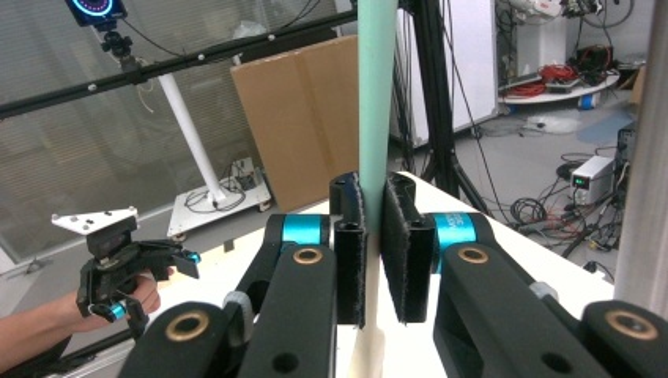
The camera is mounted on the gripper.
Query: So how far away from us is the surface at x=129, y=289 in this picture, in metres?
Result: Around 0.44 m
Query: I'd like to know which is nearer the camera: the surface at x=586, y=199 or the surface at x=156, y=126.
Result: The surface at x=586, y=199
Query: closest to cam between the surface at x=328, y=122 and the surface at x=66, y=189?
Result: The surface at x=328, y=122
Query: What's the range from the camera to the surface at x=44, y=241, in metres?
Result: Around 2.43 m
